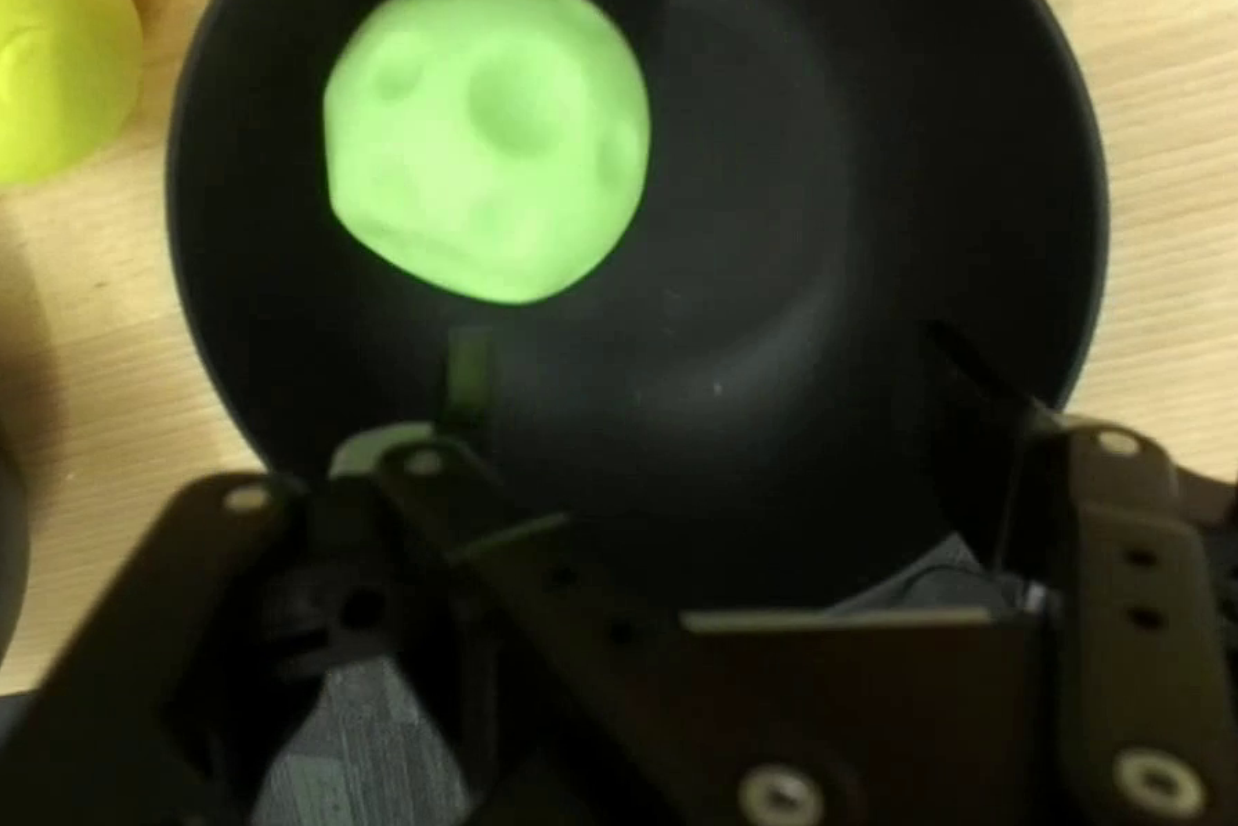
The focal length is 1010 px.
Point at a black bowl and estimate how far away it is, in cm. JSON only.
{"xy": [874, 188], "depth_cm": 22.5}
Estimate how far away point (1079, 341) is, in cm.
17.6
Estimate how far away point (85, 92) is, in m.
0.21
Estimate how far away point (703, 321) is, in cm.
25.2
